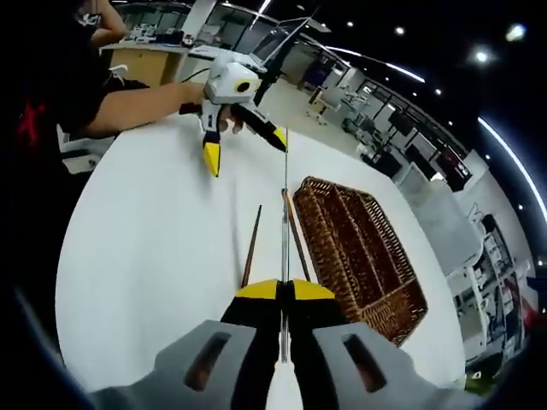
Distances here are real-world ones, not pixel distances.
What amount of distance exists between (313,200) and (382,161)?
431.6 cm

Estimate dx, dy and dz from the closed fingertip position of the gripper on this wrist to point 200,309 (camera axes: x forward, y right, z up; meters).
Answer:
(0.033, -0.105, -0.071)

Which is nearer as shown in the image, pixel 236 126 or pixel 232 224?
pixel 232 224

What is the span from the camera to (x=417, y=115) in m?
3.74

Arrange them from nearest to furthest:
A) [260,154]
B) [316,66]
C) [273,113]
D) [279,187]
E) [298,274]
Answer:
[298,274], [279,187], [260,154], [273,113], [316,66]

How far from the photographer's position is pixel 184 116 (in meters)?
0.37

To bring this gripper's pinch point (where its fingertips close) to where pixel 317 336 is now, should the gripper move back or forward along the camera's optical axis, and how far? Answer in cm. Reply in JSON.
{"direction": "back", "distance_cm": 7.4}

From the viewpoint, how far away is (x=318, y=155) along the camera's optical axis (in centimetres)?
57.4

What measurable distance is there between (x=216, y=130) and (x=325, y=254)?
0.824 feet

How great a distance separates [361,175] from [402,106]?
210.51 inches

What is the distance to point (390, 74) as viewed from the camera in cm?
379.4

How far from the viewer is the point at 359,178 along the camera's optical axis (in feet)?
2.10

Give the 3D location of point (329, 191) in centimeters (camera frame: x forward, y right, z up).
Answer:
(39.1, 10.2, 1.6)

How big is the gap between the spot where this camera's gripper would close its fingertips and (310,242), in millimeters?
169

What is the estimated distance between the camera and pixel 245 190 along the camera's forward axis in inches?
12.34

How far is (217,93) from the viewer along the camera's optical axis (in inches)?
9.18

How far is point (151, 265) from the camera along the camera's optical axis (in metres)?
0.16

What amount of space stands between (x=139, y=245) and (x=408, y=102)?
605.6cm

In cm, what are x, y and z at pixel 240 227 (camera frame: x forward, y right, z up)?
(26.1, -6.3, -4.3)

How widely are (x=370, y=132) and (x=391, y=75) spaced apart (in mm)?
2116

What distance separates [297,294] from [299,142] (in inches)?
21.37

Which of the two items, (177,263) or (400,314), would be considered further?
(400,314)

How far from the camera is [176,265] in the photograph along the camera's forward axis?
180mm

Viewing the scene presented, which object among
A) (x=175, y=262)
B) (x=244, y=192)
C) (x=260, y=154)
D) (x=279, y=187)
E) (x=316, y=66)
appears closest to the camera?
(x=175, y=262)

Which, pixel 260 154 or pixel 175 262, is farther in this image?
pixel 260 154

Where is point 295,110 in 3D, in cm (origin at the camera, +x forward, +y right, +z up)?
(359.1, 26.2, 191.7)

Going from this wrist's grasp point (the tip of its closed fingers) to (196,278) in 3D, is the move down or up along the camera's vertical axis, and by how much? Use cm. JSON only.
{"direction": "down", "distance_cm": 4.1}
